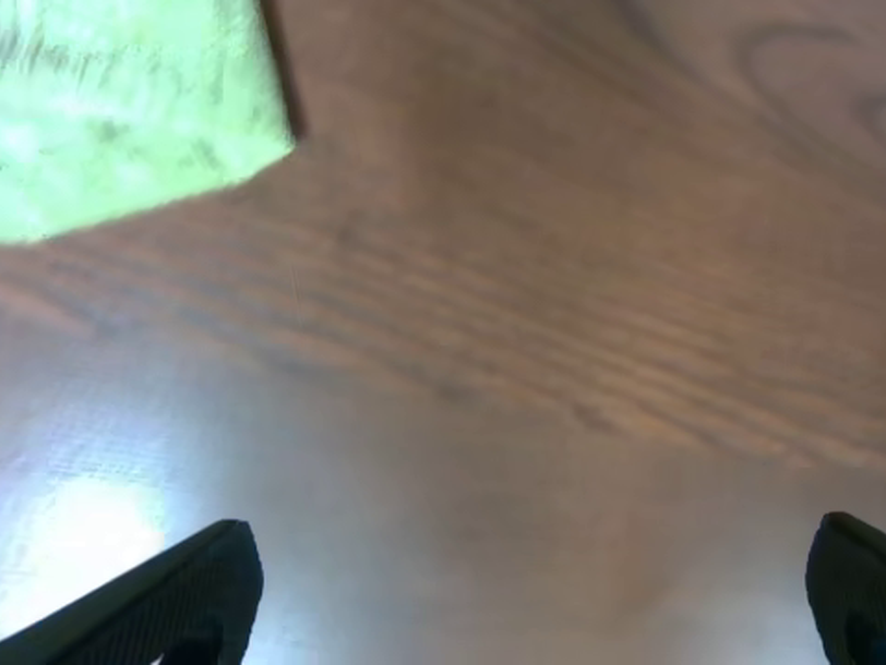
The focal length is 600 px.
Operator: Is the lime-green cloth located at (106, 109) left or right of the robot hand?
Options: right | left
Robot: left
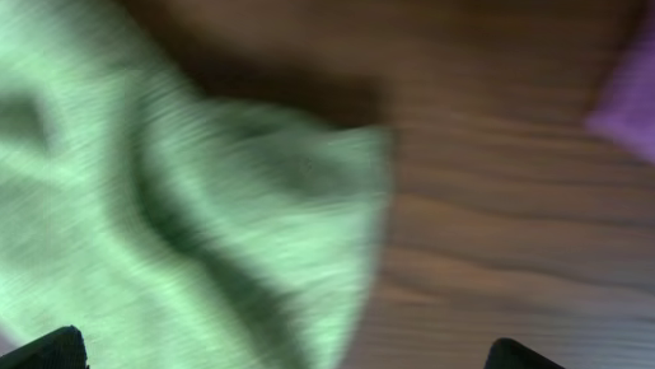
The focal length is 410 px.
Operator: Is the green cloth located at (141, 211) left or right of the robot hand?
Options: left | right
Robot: left
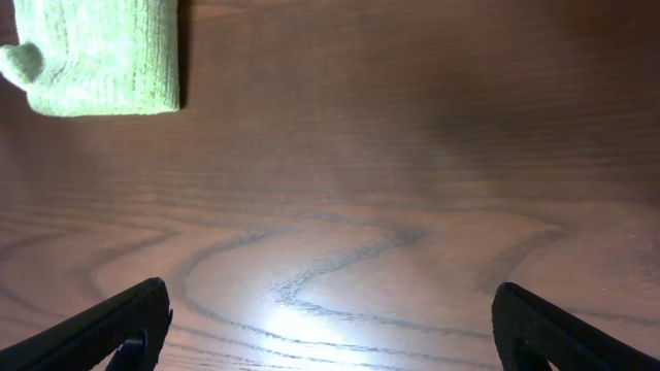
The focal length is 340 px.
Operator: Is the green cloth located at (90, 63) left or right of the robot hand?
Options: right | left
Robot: left
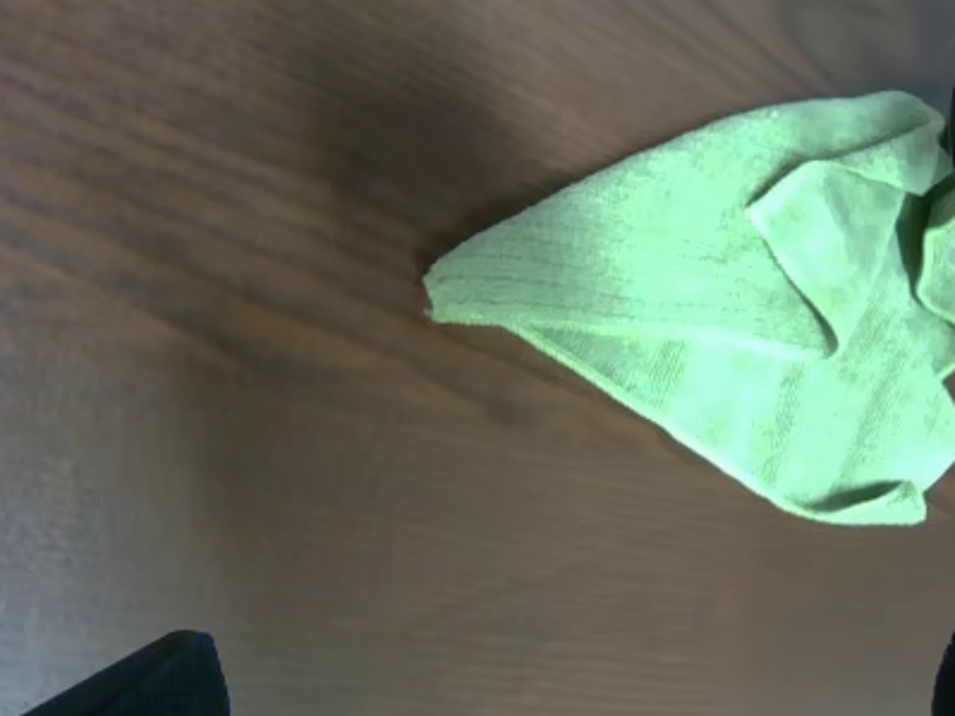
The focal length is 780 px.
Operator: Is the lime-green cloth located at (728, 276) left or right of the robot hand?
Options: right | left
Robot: right
